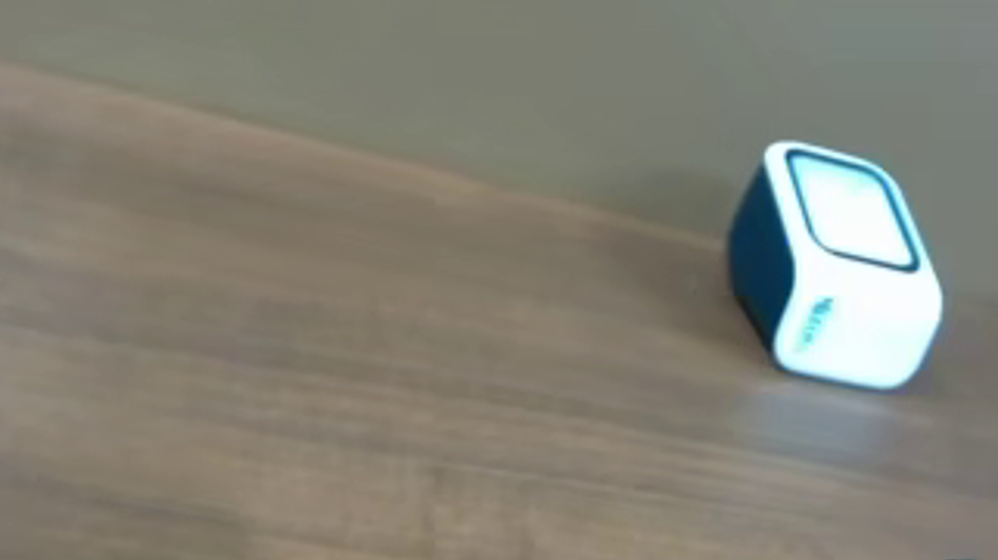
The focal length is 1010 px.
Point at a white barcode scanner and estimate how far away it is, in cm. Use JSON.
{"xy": [825, 253], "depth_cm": 52.7}
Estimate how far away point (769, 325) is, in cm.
54.6
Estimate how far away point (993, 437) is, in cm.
54.3
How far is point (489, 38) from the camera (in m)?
0.60
